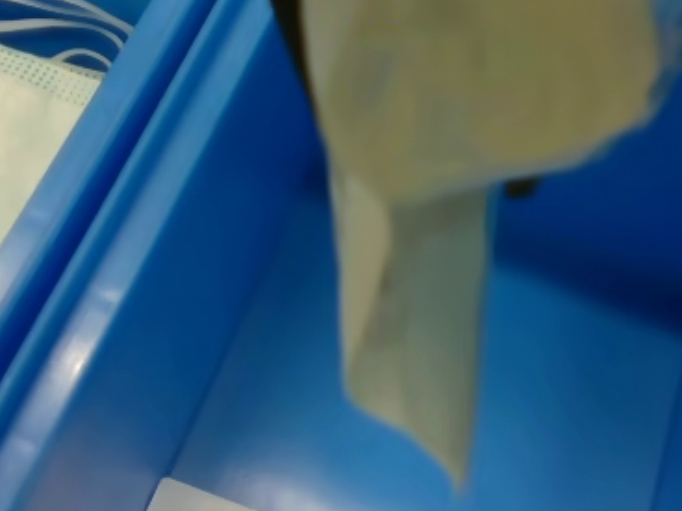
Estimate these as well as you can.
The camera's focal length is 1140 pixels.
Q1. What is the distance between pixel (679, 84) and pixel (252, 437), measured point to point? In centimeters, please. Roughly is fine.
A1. 16

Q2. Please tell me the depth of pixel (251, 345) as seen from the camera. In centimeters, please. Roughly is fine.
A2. 35

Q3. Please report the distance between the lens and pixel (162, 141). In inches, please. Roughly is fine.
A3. 10

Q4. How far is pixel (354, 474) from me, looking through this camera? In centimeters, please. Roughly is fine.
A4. 34

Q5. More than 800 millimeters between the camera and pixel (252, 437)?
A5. No

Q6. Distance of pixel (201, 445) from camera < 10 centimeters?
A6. No

